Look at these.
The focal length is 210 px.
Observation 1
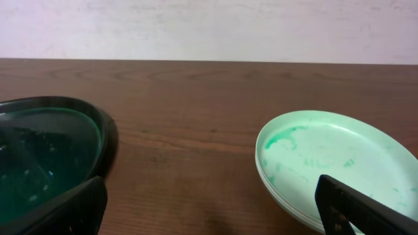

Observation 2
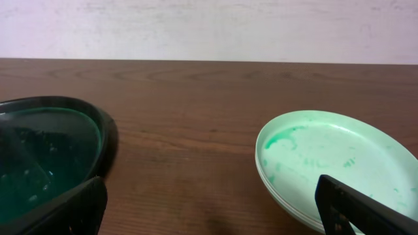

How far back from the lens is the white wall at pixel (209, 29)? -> about 54.8 cm
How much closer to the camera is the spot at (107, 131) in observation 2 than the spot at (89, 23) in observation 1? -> 23.6 cm
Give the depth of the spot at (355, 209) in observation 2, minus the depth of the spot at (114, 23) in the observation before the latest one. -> -50.0 cm
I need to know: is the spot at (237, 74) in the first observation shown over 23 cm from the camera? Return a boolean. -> true
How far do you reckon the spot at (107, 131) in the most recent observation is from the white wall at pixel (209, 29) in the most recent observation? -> about 36.4 cm
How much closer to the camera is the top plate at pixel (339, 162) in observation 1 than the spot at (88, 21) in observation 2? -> 30.5 cm
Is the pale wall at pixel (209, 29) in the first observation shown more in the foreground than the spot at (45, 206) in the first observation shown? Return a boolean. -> false
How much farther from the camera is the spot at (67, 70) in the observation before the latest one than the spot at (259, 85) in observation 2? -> 10.5 cm
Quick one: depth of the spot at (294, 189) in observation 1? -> about 24.7 cm
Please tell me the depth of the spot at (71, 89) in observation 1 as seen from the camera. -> about 49.0 cm
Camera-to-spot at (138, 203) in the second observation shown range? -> about 25.2 cm
